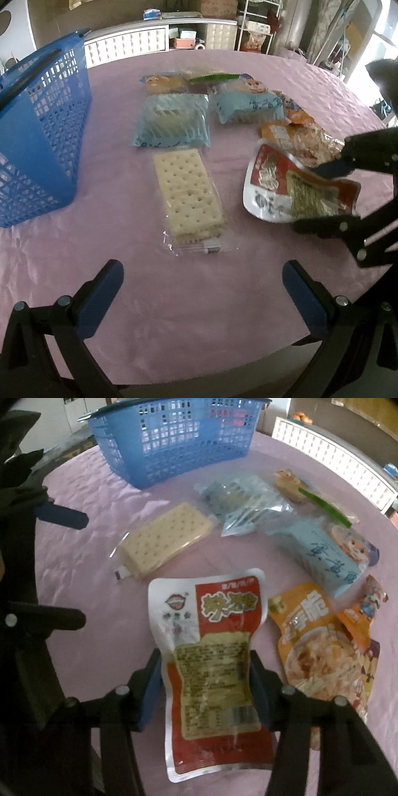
1. How far is the point at (x=331, y=576) away from the point at (x=266, y=492)?
A: 9.4 centimetres
B: 5.7 centimetres
A
2. How far away does the red-and-white snack pouch at (x=213, y=661) sit from the point where this was shot?
A: 19.7 centimetres
B: 10.5 centimetres
B
3. How far is the point at (x=111, y=549) from me, looking through this camera?
A: 61.3 centimetres
B: 16.0 centimetres
C: 31.3 centimetres
D: 8.2 centimetres
B
4. how far apart the point at (x=225, y=717) and the point at (x=331, y=538)
A: 5.9 centimetres
B: 15.9 centimetres
C: 26.0 centimetres
D: 9.7 centimetres
B
5. the point at (x=225, y=717) further from lens than the point at (x=331, y=538)
A: Yes
B: No
B
6. How far does the camera sit from the point at (x=108, y=553)?
A: 15.8 centimetres
B: 8.8 centimetres
A
7. Depth of the point at (x=331, y=576) from the viewer?
A: 11.8 centimetres
B: 6.8 centimetres
C: 3.9 centimetres
A
8. What's the z-distance of the point at (x=160, y=454) from the camera?
A: 6.0 centimetres
B: 9.8 centimetres
C: 26.0 centimetres
D: 16.0 centimetres
D
